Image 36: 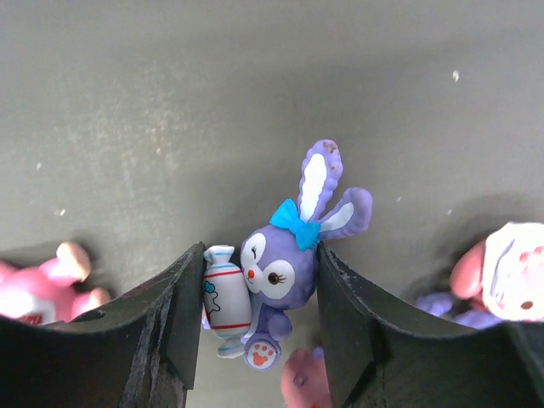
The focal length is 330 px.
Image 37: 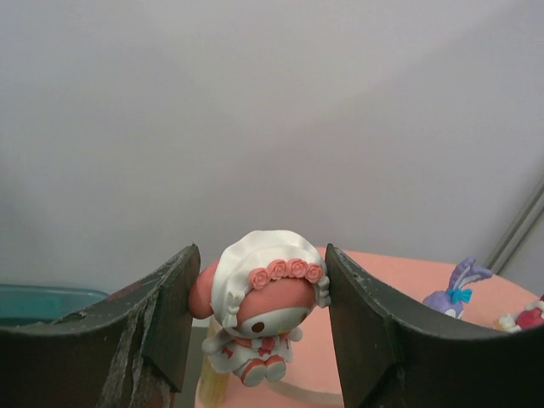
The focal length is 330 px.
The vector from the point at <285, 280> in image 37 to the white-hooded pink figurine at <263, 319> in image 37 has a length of 16 mm.
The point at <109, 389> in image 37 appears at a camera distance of 63 mm.
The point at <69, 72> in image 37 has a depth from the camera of 463 mm.
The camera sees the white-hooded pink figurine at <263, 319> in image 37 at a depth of 120 mm.
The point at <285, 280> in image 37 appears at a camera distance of 122 mm.
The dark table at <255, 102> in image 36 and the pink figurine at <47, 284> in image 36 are 112 mm apart.
